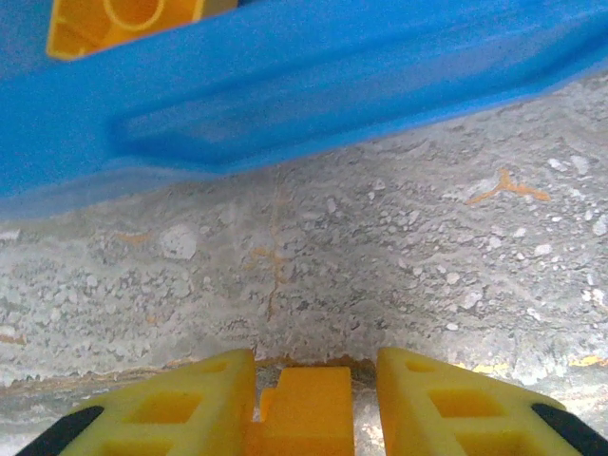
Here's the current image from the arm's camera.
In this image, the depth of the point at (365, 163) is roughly 0.101 m.
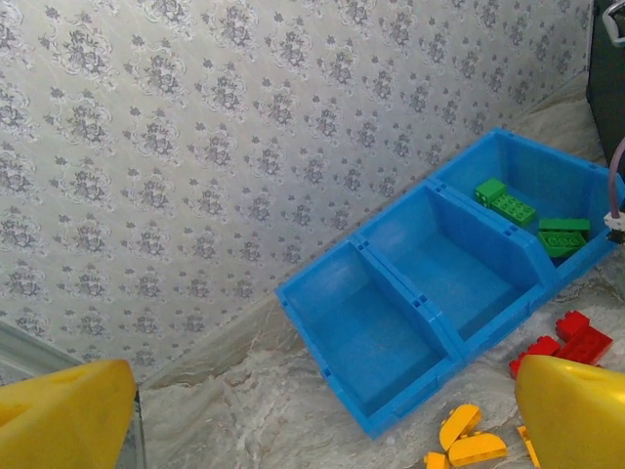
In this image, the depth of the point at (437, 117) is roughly 0.731 m.
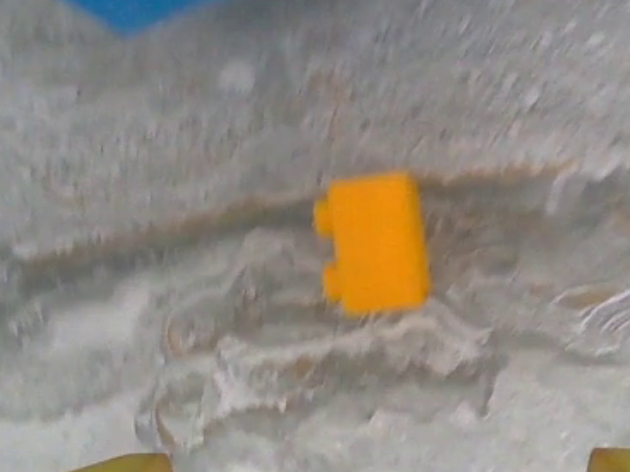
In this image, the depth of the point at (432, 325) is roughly 0.184 m.
